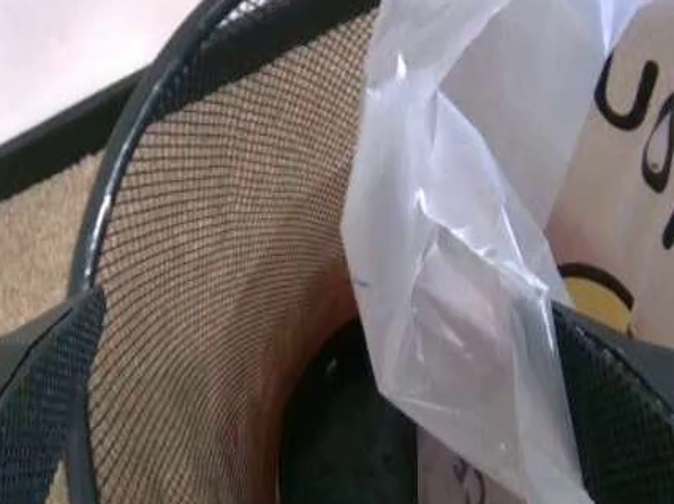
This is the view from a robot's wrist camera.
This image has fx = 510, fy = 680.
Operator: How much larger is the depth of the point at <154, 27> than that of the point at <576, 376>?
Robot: The extra depth of the point at <154, 27> over the point at <576, 376> is 343 millimeters.
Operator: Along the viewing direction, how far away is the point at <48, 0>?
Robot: Seen from the camera, the point at <48, 0> lies at a depth of 393 millimeters.
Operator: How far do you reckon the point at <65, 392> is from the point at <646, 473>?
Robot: The 3D distance between the point at <65, 392> and the point at <646, 473> comes to 105 millimeters.
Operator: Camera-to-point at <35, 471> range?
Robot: Along the camera's viewing axis, the point at <35, 471> is 83 millimeters out.
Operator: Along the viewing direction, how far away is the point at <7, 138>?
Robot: From the viewpoint of this photo, the point at <7, 138> is 453 millimeters away.
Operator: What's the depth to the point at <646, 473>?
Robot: The camera depth at the point at <646, 473> is 87 millimeters.
